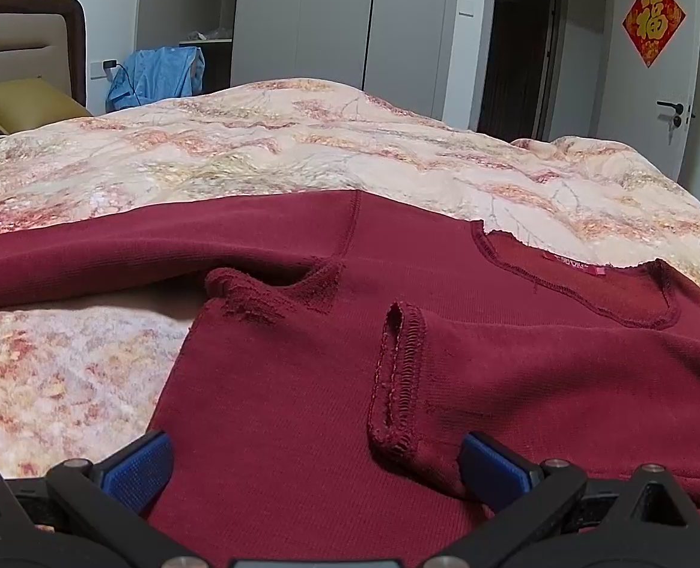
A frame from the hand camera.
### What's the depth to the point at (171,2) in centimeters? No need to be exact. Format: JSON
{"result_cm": 234}

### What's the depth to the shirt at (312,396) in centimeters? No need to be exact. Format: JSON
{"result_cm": 15}

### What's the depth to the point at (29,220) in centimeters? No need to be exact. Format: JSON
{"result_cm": 29}

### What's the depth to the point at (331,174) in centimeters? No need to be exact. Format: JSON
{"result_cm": 47}

